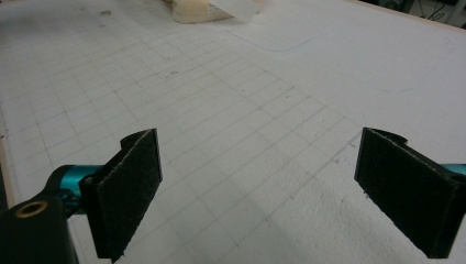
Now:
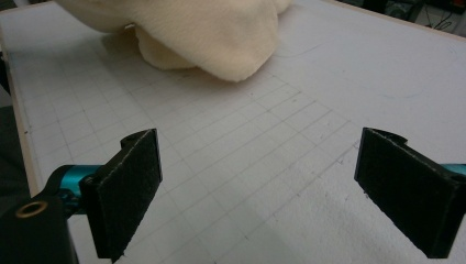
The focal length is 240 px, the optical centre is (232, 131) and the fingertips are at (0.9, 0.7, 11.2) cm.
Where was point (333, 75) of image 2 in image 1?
[327, 69]
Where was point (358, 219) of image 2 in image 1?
[355, 222]
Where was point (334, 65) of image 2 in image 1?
[328, 58]
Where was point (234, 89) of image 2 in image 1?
[224, 86]
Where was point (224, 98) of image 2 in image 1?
[214, 96]
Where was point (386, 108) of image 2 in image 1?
[382, 102]
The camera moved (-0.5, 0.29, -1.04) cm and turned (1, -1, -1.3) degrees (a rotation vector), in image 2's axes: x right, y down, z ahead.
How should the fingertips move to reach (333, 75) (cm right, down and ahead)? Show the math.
Match in image 1: (327, 69)
Lens distortion: small
Without the rotation = (327, 69) rotated by (-1, 1, 1.3) degrees = (333, 75)
Parallax in x = 333 − 333 = 0 px, too small to triangulate
Estimated depth ≈ 27.4 cm
Right of the camera = (x − centre x) × depth ÷ focal length = (333 − 232) × 27.4 ÷ 240 = 11.5 cm
Down from the camera = (y − centre y) × depth ÷ focal length = (75 − 131) × 27.4 ÷ 240 = -6.4 cm
Offset = (right, down, depth) − fingertips = (11.5, -6.4, 27.4) − (0.9, 0.7, 11.2) = (10.6, -7.1, 16.2) cm
Between the fingers? no
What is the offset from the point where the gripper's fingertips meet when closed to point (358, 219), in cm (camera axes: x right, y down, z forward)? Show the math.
Match in image 1: (355, 222)
Lens distortion: small
Without the rotation = (355, 222) rotated by (-1, 1, 1.3) degrees = (359, 231)
Parallax in y = 231 − 219 = 12 px
Pixels from centre = 231 − 131 = 100 px
Depth = (focal length × move down − pixels from centre × move ahead) ÷ parallax = (240 × 0.29 − 100 × (-1.04)) ÷ 12 = (69.6 − (-104)) ÷ 12 = 173.6 ÷ 12 = 14.5 cm
Right of the camera = (x − centre x) × depth ÷ focal length = (358 − 232) × 14.5 ÷ 240 = 7.6 cm
Down from the camera = (y − centre y) × depth ÷ focal length = (219 − 131) × 14.5 ÷ 240 = 5.3 cm
Offset = (right, down, depth) − fingertips = (7.6, 5.3, 14.5) − (0.9, 0.7, 11.2) = (6.7, 4.6, 3.3) cm
Between the fingers? no
